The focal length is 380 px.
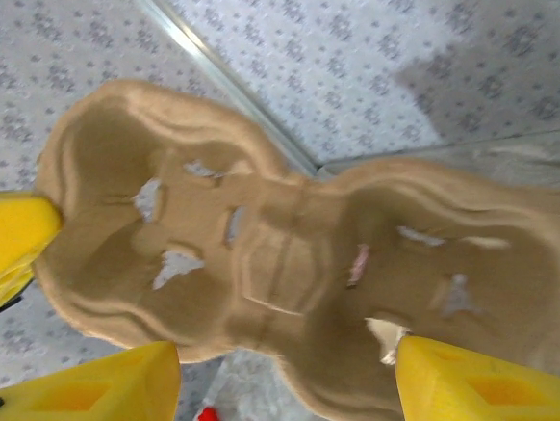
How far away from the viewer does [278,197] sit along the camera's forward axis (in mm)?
141

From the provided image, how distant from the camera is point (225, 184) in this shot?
181 mm

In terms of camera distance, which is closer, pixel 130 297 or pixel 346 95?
pixel 130 297

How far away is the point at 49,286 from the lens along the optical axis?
157 millimetres

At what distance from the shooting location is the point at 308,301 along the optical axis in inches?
5.38

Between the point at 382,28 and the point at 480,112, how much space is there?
22.3cm

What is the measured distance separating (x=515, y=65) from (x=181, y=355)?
612mm

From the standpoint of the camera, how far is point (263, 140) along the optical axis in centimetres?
14.0

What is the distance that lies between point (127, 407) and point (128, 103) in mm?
113

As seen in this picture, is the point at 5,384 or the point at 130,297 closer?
the point at 130,297

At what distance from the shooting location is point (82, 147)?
6.07 inches

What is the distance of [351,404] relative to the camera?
13.4 cm

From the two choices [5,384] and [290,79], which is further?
[290,79]

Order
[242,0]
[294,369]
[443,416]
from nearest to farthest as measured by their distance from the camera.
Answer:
[443,416], [294,369], [242,0]

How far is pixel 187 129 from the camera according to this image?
14.5cm

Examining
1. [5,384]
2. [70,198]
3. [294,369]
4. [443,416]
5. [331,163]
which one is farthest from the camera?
[331,163]

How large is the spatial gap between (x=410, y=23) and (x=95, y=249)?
56.6cm

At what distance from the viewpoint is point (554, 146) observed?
568 millimetres

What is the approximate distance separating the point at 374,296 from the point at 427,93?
59.8 cm

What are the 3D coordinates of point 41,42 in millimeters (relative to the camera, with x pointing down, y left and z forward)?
(-285, 405, 641)

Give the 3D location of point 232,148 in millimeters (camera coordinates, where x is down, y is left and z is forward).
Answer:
(-24, 19, 148)

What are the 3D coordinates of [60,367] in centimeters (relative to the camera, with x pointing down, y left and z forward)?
(25.8, 36.2, 61.2)

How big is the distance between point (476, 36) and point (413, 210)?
1.703 feet
